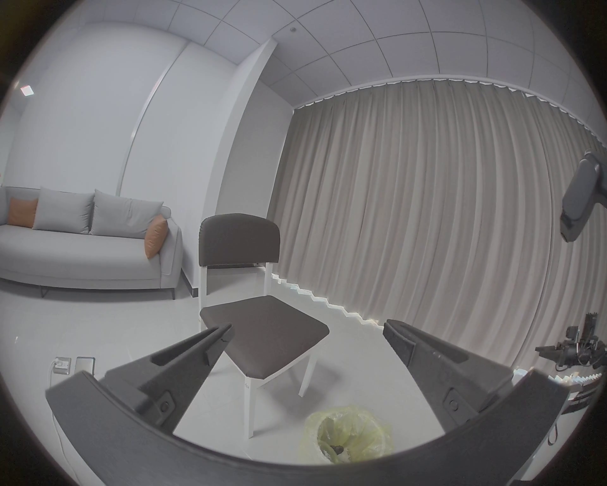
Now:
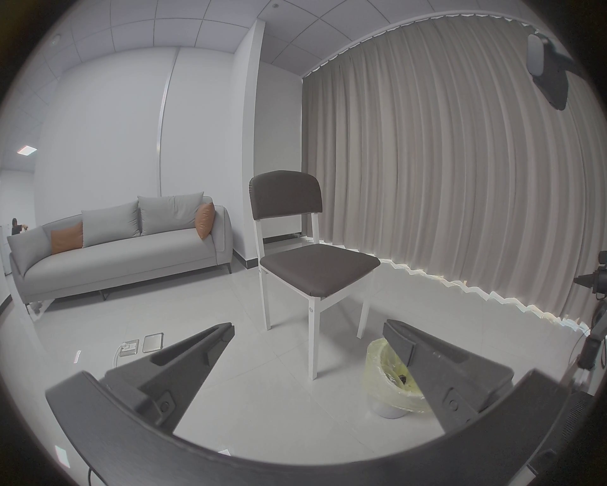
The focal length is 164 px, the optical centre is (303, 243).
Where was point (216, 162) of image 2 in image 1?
[184, 173]
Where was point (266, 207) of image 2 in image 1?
[215, 253]
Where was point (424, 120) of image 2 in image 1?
[398, 178]
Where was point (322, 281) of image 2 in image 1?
[261, 361]
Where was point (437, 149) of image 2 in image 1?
[405, 208]
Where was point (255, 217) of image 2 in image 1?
[201, 263]
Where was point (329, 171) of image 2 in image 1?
[297, 208]
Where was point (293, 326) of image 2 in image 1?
[231, 376]
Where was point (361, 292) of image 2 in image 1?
hidden
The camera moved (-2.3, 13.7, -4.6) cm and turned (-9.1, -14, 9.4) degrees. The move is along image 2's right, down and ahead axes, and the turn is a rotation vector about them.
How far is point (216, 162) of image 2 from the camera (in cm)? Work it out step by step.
In image 1: (184, 173)
Lens distortion: too large to triangulate
Depth by eye ≈ 171.0 cm
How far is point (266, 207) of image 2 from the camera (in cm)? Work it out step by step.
In image 1: (215, 253)
Lens distortion: too large to triangulate
Depth by eye ≈ 65.8 cm
